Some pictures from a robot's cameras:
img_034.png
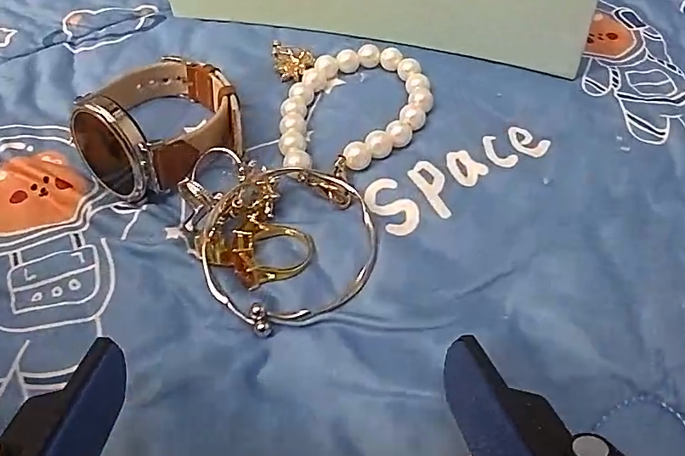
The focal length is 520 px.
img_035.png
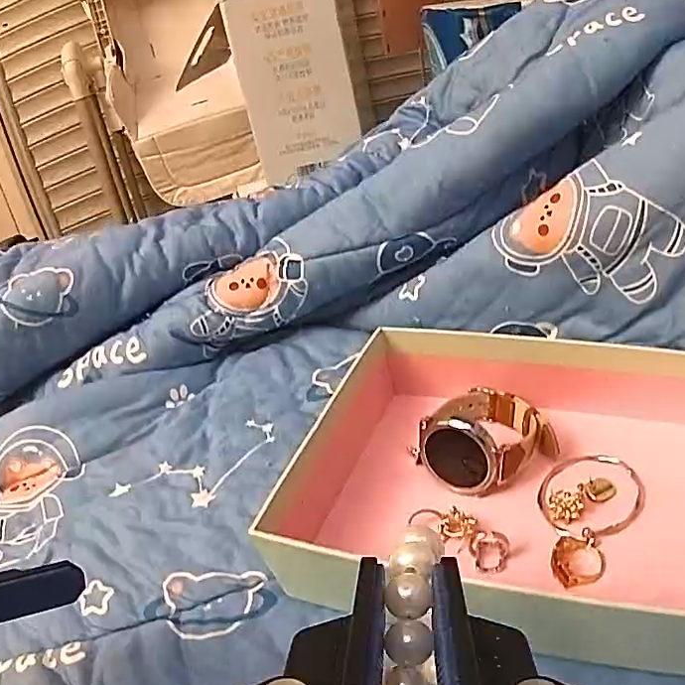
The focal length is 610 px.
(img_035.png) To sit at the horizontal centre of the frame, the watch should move left.
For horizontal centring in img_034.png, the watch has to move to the right.
